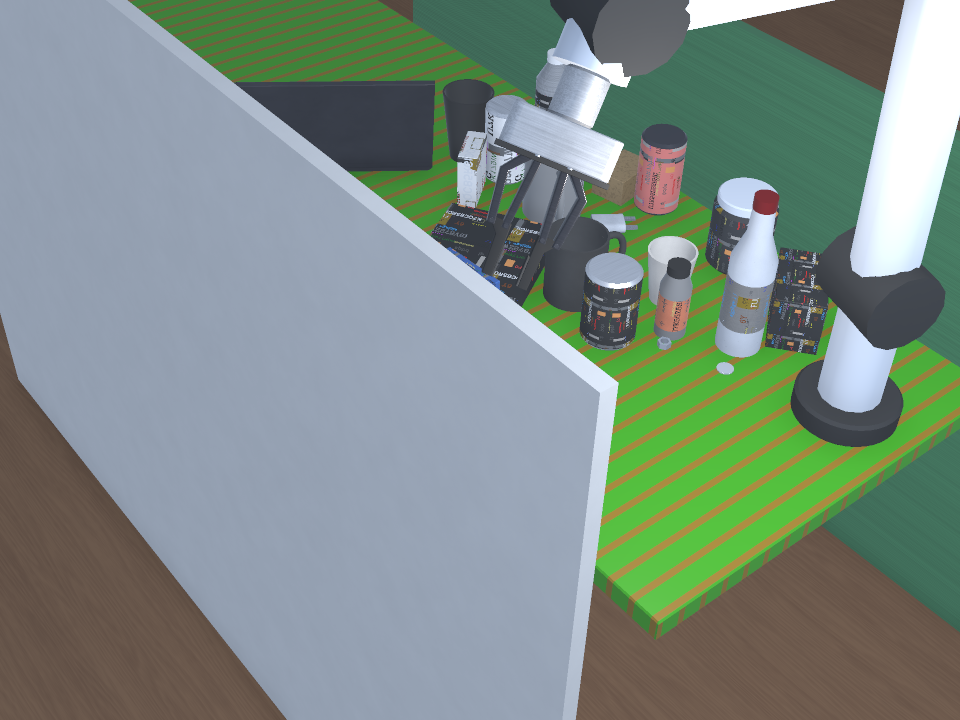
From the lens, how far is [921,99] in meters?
1.305

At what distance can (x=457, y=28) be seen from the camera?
2.814 m

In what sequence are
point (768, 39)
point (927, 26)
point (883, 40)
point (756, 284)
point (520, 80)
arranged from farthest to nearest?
point (883, 40) > point (520, 80) > point (768, 39) > point (756, 284) > point (927, 26)

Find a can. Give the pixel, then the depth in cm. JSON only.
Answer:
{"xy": [660, 169], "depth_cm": 189.6}

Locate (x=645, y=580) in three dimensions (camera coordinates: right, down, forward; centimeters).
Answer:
(18.0, 24.0, 142.6)

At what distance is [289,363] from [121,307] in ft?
1.807

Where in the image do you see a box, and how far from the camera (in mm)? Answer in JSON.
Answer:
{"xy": [796, 303], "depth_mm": 1674}

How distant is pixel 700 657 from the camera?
7.475ft

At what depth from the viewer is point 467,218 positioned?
1.890 m

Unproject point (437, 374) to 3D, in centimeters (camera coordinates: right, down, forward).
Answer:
(-4.0, 1.4, 124.5)

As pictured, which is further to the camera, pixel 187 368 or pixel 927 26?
pixel 187 368

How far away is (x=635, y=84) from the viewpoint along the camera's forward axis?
2.434 metres

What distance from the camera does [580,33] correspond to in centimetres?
123.4

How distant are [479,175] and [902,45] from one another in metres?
0.772

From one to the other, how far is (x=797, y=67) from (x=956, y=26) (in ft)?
2.877

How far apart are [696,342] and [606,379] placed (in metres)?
0.709

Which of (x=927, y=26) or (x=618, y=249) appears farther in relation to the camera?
(x=618, y=249)

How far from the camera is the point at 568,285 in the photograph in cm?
174.7

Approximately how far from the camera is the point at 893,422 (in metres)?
1.582
